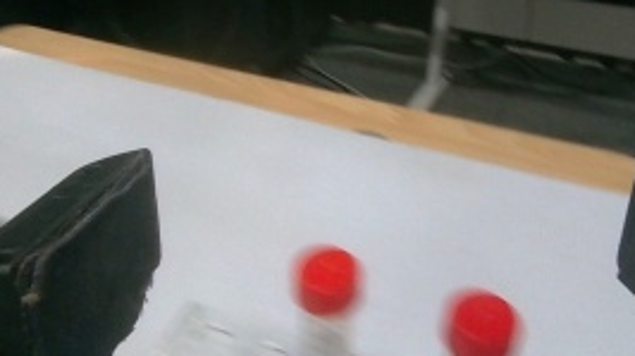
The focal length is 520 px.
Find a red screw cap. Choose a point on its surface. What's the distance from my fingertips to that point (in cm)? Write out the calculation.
Where the fingertips would meet: pixel (376, 175), depth ≈ 11.2 cm
Red screw cap: pixel (328, 266), depth ≈ 16.1 cm
Forward = object depth − fingertip depth = 16.1 − 11.2 = 4.9 cm
Right of the fingertips ≈ -1.1 cm
Down from the fingertips ≈ 3.1 cm
Total distance = √(forward² + right² + down²) = √(4.9² + (-1.1)² + 3.1²) = 5.9 cm
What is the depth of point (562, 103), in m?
1.828
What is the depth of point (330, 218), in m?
0.371
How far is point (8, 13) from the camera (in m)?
1.504
